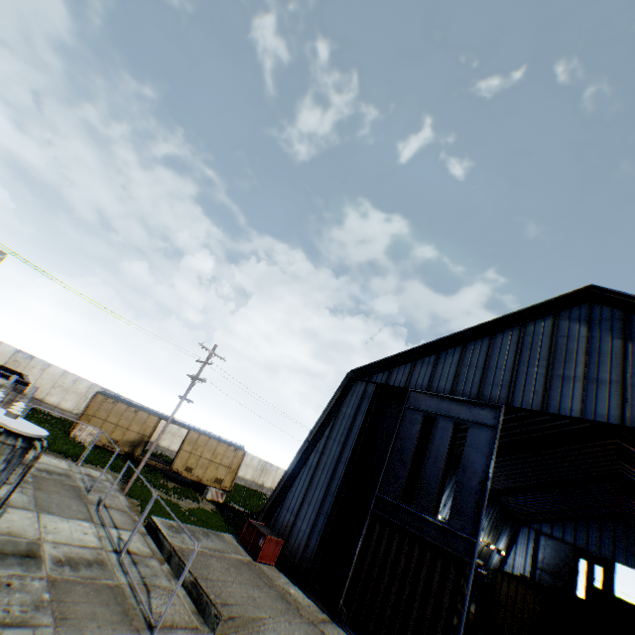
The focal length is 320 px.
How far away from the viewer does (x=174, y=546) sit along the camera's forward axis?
41.6 ft

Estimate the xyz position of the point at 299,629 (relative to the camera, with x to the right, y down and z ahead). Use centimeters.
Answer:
(-64, 1086, 1105)

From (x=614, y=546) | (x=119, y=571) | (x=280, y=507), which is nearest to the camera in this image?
(x=119, y=571)

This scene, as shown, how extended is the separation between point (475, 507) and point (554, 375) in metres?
6.48

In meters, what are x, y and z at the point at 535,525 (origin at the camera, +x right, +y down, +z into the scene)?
(31.62, 30.18, 46.09)

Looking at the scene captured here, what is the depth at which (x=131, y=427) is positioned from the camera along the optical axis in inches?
984

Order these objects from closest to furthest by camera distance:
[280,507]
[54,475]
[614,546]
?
1. [54,475]
2. [280,507]
3. [614,546]

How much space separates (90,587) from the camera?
8.95m

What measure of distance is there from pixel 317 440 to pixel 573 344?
14.0 metres

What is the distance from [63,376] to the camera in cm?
2759

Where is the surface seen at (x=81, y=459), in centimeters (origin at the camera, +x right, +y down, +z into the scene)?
(-1444, 872, 1945)

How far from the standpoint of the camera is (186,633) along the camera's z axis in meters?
9.01

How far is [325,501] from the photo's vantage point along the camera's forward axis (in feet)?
54.7

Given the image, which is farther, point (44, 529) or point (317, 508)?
point (317, 508)

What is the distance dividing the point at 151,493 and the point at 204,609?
450 inches

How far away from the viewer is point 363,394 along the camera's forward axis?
1923 cm

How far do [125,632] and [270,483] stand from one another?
37.7 meters

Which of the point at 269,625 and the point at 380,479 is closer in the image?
the point at 269,625

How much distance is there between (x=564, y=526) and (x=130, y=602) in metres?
57.0

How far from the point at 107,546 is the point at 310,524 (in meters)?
9.12

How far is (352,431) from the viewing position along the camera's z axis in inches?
716

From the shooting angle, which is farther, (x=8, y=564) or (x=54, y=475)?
(x=54, y=475)

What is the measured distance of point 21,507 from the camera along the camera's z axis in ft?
36.8
